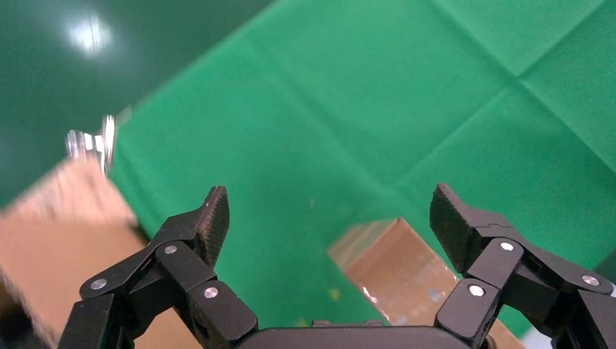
The range from the camera to the spot at (x=506, y=39) is 48 cm.
The camera sees the spot at (x=378, y=147) at a depth of 46 cm.
The photo places the spot at (x=582, y=45) at a depth of 47 cm.
The spot at (x=378, y=147) lies at a distance from the spot at (x=220, y=28) of about 30 cm.
Relative to the camera, the spot at (x=220, y=28) sits at a depth of 48 cm.
The distance from the camera to the spot at (x=264, y=129) is 46 cm.
